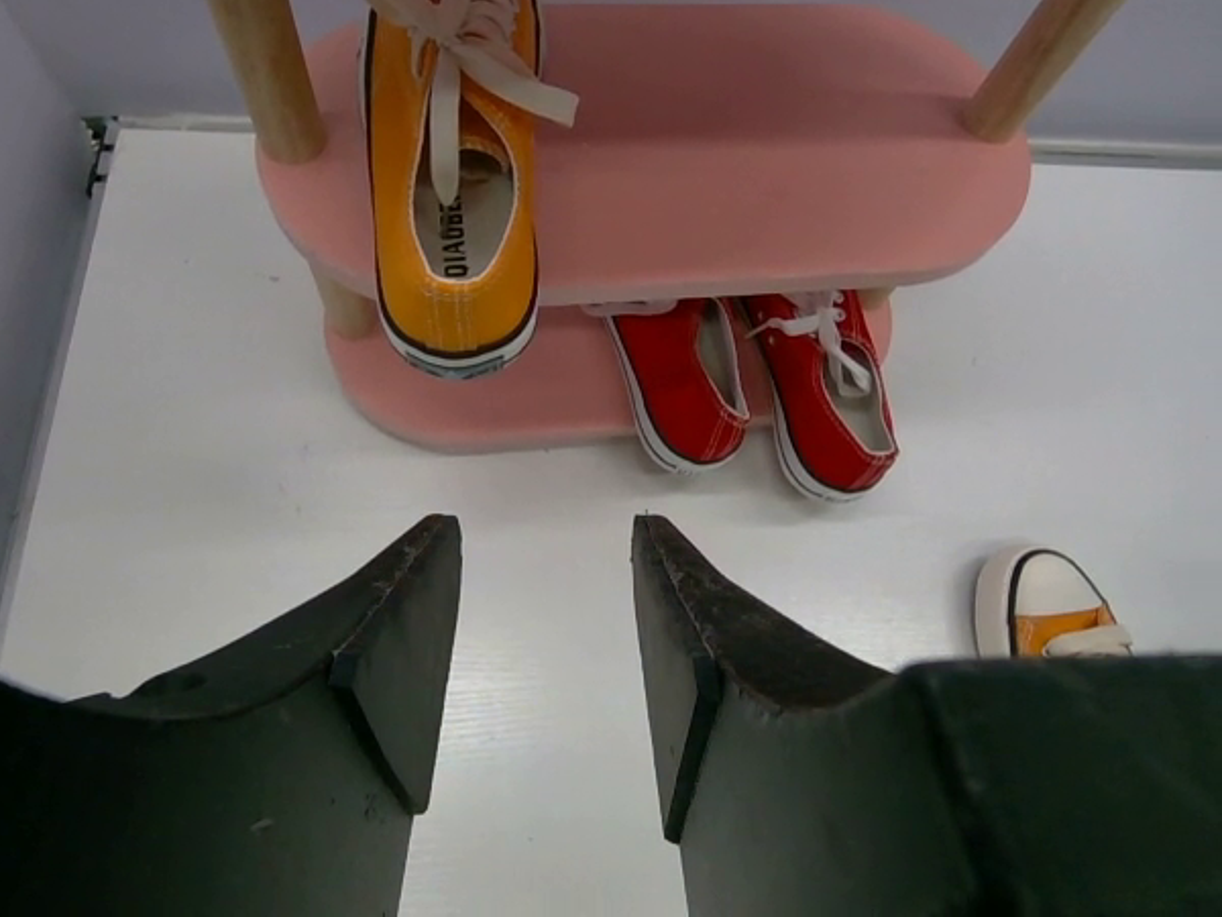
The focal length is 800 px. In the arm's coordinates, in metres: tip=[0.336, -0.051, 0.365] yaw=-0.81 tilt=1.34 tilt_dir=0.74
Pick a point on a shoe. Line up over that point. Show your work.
Shoe: pixel (836, 437)
Where the gripper would land: (513, 730)
Offset right in the image ≈ 0.181 m
Offset up in the image ≈ 0.152 m
Image right, in the arm's axes = (cos(yaw), sin(yaw)) = (cos(-0.81), sin(-0.81)) = (0.689, -0.724)
Image up, in the arm's axes = (-sin(yaw), cos(yaw)) = (0.724, 0.689)
Move = offset right · image right + offset up · image up = 0.181 · (0.689, -0.724) + 0.152 · (0.724, 0.689) = (0.235, -0.026) m
Target = tip + move = (0.336, -0.051) + (0.235, -0.026) = (0.571, -0.077) m
Distance to move = √(0.235² + (-0.026)²) = 0.236 m
Lined up already (within 0.02 m)? 0.236 ≥ 0.02, so no
